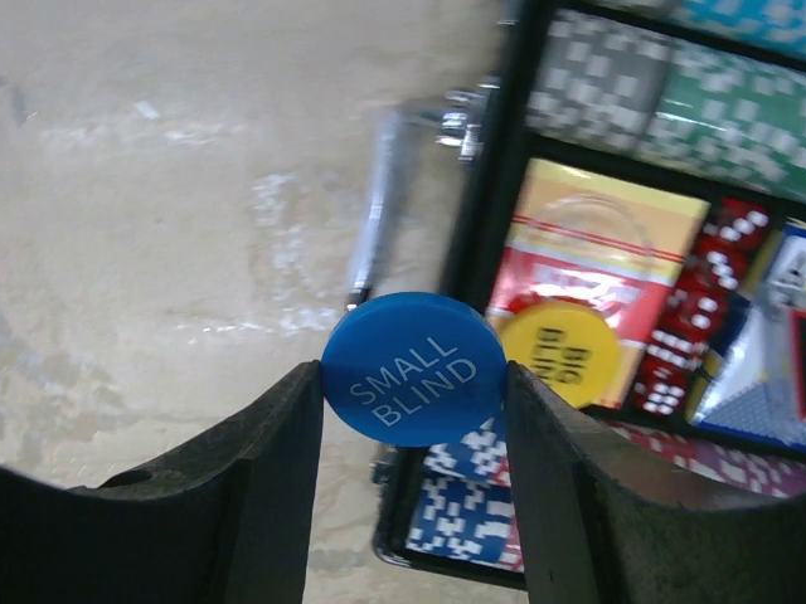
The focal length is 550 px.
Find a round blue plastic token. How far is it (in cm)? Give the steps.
Pixel: (414, 359)
Endpoints: (321, 369), (505, 369)
Size in pixels = 505 - 321 = 184 px
Real size ~ 4.8 cm
Distance = focal length * real size / size in pixels = 550 * 4.8 / 184 = 14.3 cm
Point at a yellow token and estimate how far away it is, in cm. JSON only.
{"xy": [556, 336], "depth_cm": 20.7}
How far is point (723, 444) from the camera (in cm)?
23.5
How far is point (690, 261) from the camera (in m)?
0.21
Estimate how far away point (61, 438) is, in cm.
28.1
